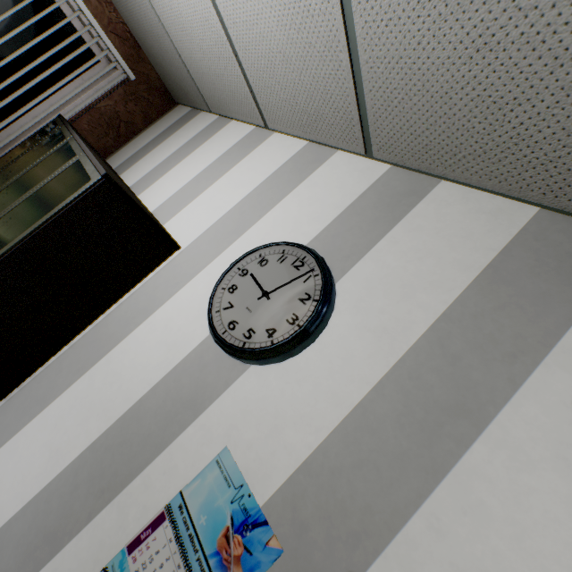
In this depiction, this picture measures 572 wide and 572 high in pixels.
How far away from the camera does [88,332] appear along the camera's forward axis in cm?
165

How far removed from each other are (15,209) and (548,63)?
231 centimetres

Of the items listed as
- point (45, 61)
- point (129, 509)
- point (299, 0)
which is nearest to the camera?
point (129, 509)

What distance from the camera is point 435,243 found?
1140 mm

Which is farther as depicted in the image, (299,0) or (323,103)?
(323,103)

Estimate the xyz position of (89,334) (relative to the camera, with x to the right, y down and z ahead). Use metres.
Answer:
(-1.12, 0.28, 1.63)

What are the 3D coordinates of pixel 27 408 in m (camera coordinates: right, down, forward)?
(-1.34, 0.64, 1.48)

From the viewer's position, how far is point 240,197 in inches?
72.3

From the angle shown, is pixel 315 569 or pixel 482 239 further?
pixel 482 239

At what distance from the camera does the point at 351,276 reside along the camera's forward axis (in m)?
1.20

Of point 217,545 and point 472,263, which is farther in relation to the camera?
point 472,263

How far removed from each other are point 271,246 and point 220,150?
1379 millimetres

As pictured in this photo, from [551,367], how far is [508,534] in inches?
17.1

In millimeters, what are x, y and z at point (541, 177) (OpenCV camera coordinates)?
(868, -369, 973)

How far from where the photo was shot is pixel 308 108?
164 cm

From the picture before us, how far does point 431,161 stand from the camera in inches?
49.8

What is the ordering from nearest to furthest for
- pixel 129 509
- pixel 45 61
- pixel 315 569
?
pixel 315 569 → pixel 129 509 → pixel 45 61

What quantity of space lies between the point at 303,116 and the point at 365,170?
0.55 meters

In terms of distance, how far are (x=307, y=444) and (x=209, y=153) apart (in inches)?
89.6

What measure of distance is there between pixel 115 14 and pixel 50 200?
2.65 m

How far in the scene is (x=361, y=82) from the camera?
1.26m

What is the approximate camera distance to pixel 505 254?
1.01 metres

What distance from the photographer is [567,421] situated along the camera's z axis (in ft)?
2.38
